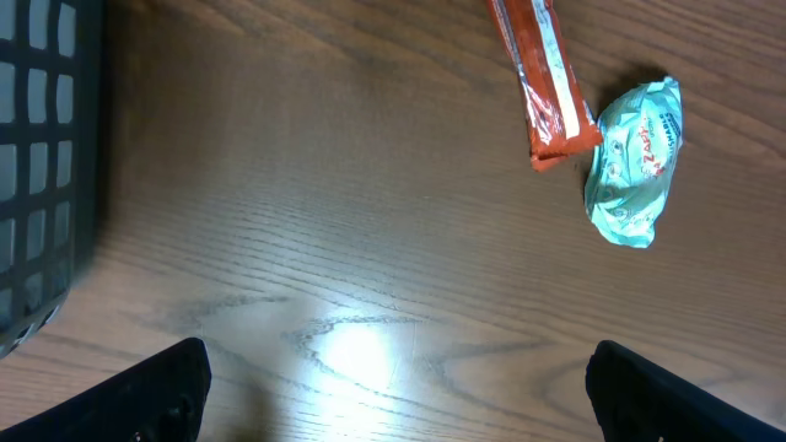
### How long do you think the teal packet at [634, 163] is?
1: 12 cm
2: 39 cm
3: 21 cm
1

### Find the distance between the orange-white packet at [563, 128] and the teal packet at [634, 163].
1: 3 cm
2: 2 cm
3: 6 cm
3

### From where this photo was taken, how far away is the orange-white packet at [563, 128]?
1: 58 cm
2: 27 cm
3: 123 cm
2

